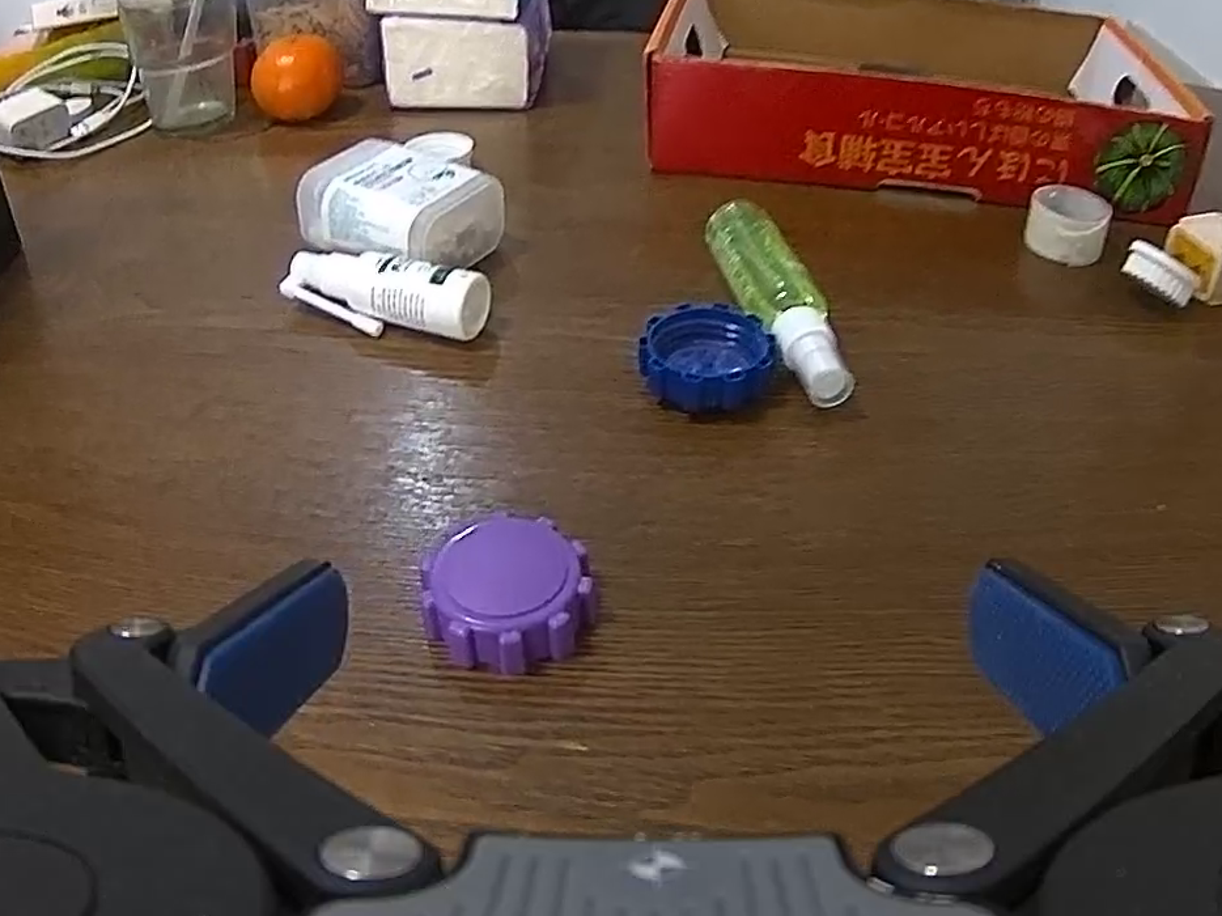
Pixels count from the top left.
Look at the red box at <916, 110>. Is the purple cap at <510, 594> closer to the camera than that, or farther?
closer
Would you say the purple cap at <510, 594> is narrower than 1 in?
No.
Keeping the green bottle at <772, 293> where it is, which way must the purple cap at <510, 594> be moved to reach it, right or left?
right
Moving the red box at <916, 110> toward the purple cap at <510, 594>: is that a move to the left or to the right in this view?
left
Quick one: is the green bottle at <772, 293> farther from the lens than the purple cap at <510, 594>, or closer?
farther
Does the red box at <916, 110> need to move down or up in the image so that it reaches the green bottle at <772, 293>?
down
